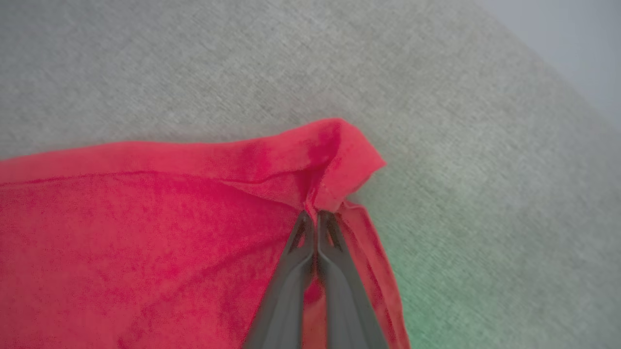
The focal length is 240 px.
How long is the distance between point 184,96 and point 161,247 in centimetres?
7.1

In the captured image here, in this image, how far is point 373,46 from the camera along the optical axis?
0.428 feet

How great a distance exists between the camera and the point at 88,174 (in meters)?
0.102

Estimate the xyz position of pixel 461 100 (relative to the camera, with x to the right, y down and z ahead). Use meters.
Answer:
(0.084, -0.041, 0.131)

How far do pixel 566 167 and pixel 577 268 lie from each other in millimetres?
57

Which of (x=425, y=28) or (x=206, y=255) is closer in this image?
(x=206, y=255)

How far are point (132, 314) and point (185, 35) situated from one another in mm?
133

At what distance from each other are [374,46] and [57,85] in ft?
0.539

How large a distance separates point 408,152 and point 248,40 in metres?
0.102

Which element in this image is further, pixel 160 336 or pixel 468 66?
pixel 468 66

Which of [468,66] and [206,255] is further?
[468,66]

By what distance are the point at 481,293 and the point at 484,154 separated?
0.072 m

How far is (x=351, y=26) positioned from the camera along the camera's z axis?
13.1 centimetres

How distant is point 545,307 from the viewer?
12.1 centimetres

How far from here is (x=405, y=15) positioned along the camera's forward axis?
137 mm

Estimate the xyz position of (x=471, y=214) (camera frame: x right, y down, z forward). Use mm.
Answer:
(84, 21, 123)

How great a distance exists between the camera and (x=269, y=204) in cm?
10.7

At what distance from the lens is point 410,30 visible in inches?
5.32

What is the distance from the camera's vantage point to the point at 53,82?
113mm

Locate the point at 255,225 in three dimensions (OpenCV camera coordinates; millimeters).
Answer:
(-24, 22, 106)

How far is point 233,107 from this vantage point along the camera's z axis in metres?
0.118
